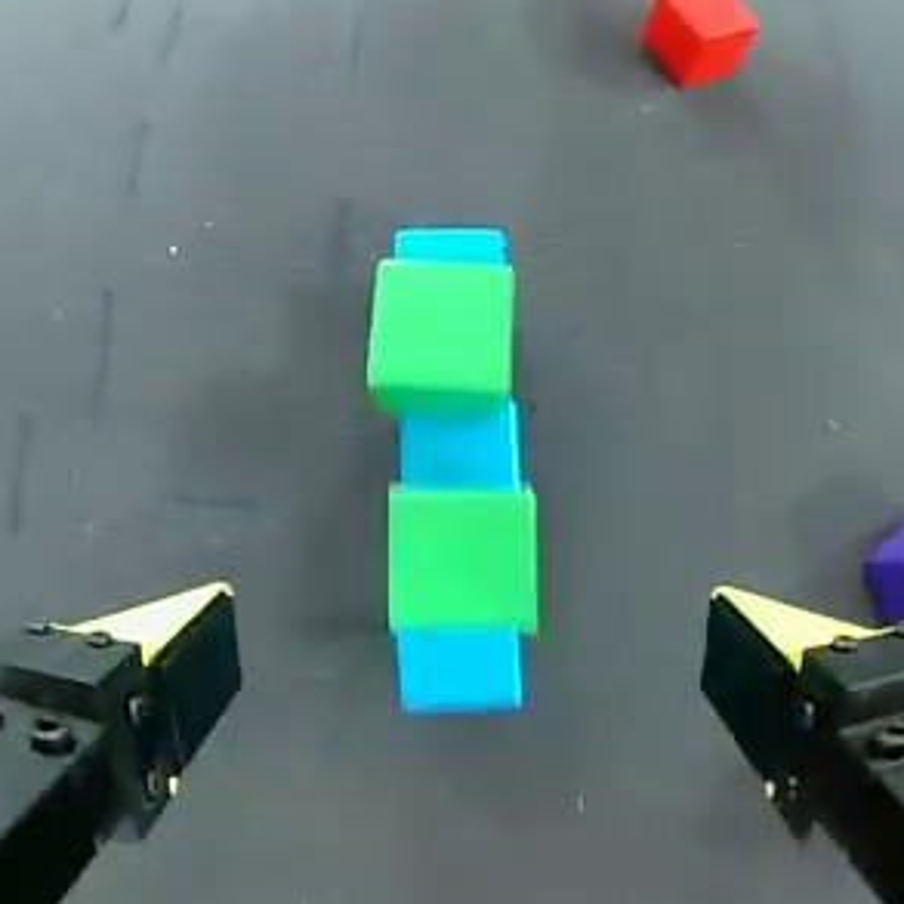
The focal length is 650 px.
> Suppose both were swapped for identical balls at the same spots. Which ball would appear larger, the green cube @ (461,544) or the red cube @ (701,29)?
The green cube
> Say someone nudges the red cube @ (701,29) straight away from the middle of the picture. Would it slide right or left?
Right
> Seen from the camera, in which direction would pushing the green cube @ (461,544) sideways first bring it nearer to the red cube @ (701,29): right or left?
Right
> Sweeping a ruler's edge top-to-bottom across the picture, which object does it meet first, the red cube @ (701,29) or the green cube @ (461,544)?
The red cube
